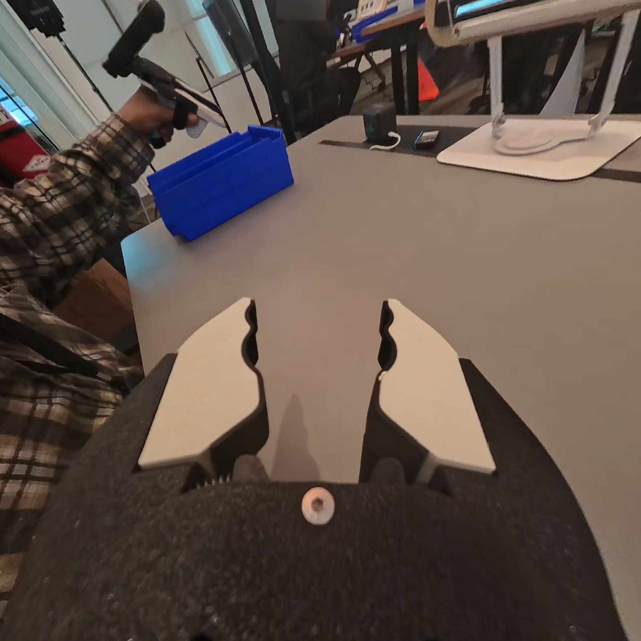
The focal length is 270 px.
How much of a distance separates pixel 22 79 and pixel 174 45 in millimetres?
1890

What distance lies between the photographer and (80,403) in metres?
0.282

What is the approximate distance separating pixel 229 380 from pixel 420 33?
233.1 centimetres

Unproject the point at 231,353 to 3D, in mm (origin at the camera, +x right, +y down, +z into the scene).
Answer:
(-30, 11, 90)

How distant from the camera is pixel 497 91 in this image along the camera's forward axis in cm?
42.5

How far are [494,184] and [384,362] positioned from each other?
0.408 meters

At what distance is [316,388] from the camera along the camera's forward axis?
254 mm

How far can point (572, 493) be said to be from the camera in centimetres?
5.6

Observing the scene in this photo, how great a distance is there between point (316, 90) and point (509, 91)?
4.707 feet

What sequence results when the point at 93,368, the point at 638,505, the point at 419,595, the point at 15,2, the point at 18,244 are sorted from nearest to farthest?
1. the point at 419,595
2. the point at 638,505
3. the point at 93,368
4. the point at 18,244
5. the point at 15,2

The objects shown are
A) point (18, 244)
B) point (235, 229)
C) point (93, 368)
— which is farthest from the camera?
point (235, 229)

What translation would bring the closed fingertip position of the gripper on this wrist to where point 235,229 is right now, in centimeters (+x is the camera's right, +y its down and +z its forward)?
(-17.1, -17.3, 39.5)

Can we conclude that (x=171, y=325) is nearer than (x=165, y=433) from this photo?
No

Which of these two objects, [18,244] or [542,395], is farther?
[18,244]

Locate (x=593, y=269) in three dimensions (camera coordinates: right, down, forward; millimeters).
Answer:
(252, -47, 249)

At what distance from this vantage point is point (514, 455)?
0.062 meters

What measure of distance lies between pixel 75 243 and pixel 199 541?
1.930 feet

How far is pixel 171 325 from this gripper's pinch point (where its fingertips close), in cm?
32.8

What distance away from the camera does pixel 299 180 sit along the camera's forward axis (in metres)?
0.608

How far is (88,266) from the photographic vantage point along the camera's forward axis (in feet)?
1.600

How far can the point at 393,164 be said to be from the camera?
517 millimetres

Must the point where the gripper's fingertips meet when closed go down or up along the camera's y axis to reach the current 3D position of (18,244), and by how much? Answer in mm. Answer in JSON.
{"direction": "up", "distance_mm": 100}

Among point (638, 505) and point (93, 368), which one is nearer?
point (638, 505)

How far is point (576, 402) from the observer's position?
0.613ft

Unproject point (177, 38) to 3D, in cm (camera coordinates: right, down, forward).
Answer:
(-200.2, -393.7, 375.6)

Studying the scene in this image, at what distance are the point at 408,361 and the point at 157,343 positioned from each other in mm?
380

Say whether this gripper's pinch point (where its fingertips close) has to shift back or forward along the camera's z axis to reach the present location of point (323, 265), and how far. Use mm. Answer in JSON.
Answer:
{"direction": "forward", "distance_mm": 231}
